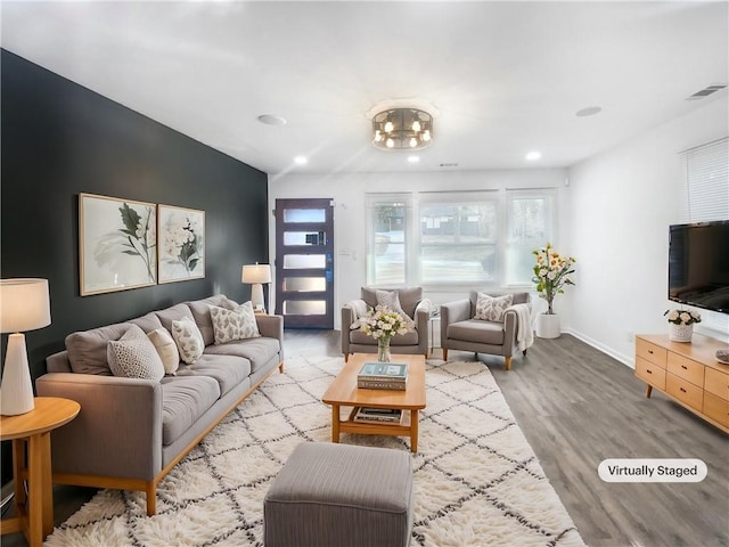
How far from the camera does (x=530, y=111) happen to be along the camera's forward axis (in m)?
3.42

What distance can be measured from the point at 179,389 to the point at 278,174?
448 cm

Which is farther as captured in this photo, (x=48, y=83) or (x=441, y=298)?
(x=441, y=298)

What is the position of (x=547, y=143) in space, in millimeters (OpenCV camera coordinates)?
(2121, -1513, 4516)

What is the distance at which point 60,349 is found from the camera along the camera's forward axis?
2.64 m

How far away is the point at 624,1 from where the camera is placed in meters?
1.88

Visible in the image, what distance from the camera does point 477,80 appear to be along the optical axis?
2.76m

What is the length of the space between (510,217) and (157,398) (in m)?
5.51

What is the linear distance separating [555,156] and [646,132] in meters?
1.21

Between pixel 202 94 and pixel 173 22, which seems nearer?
pixel 173 22

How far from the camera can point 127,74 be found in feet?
8.69

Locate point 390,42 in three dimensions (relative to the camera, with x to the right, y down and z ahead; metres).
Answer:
(0.15, -1.31, 2.22)

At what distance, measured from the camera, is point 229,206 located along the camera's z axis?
5.07 meters

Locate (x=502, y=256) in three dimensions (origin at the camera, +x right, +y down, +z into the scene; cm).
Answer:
(218, -26, 612)

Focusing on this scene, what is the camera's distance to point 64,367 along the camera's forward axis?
93.7 inches

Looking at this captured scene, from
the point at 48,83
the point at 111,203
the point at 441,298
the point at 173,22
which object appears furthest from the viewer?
the point at 441,298

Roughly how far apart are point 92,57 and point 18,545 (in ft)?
8.77

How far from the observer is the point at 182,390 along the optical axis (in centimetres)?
250

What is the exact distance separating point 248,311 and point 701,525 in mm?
3622

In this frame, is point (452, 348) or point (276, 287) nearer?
point (452, 348)

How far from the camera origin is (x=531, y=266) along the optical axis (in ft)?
20.1

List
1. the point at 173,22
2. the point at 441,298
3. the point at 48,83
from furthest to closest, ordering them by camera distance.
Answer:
the point at 441,298
the point at 48,83
the point at 173,22

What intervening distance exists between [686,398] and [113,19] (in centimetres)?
445
